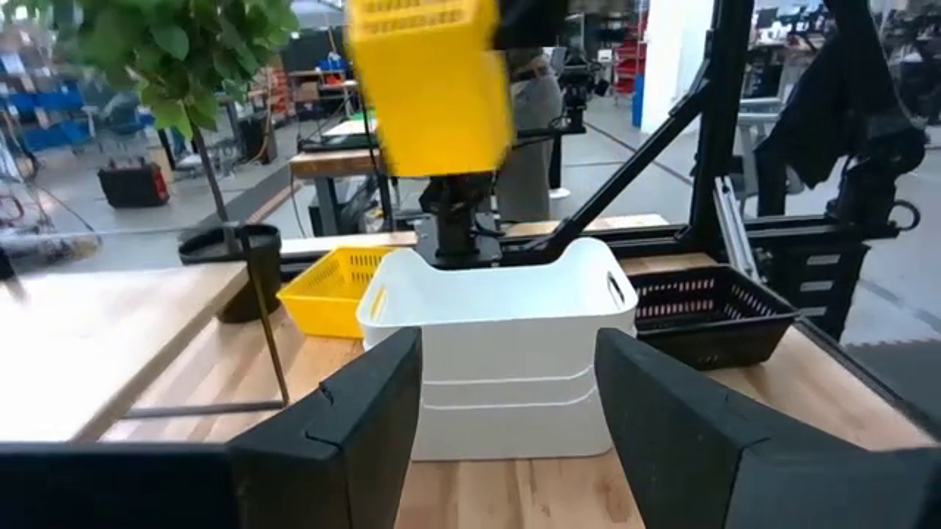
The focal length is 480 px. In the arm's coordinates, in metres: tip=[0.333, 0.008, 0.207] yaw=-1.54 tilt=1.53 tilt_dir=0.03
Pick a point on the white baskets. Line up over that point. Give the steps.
White baskets: pixel (506, 346)
Where the gripper would land: below the picture
Offset right in the picture ≈ 0.002 m
Offset up in the picture ≈ 0.184 m
Picture right, in the arm's axes = (cos(yaw), sin(yaw)) = (cos(-1.54), sin(-1.54)) = (0.031, -1.000)
Picture up, in the arm's axes = (-sin(yaw), cos(yaw)) = (1.000, 0.031)
Move = offset right · picture right + offset up · picture up = 0.002 · (0.031, -1.000) + 0.184 · (1.000, 0.031) = (0.184, 0.004) m
Target = tip + move = (0.333, 0.008) + (0.184, 0.004) = (0.517, 0.012) m
Distance to move = √(0.184² + 0.004²) = 0.184 m
Already lined up (within 0.02 m)? 0.184 ≥ 0.02, so no
